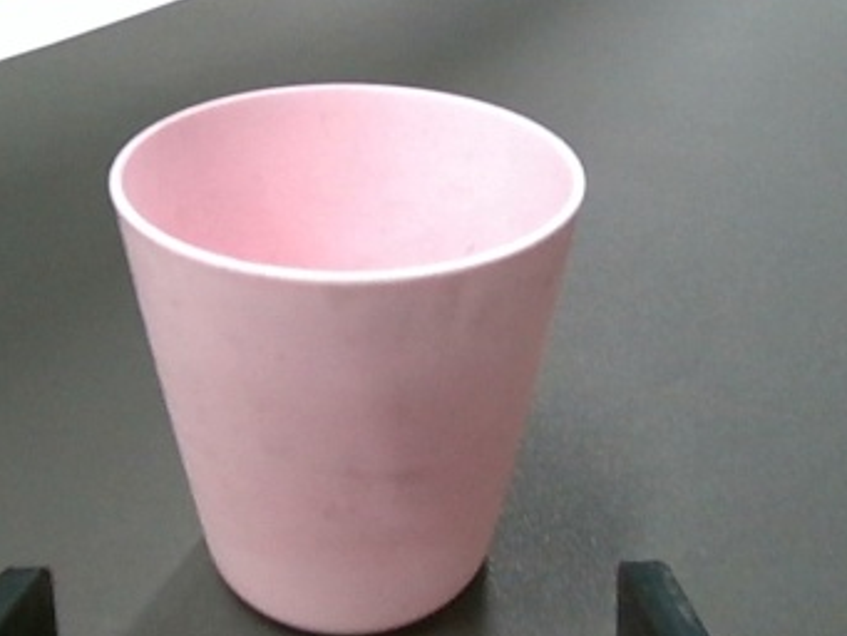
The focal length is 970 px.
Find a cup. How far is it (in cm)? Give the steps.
Position in the image: (348, 254)
Endpoints: (320, 86), (454, 595)
Size in pixels = √((454 - 320)² + (595 - 86)²) = 526 px
True size ≈ 9.8 cm
Distance from the camera = focal length × true size / size in pixels = 970 × 9.8 / 526 = 18.1 cm
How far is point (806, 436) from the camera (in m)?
0.228
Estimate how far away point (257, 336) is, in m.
0.131
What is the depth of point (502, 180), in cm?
17.8
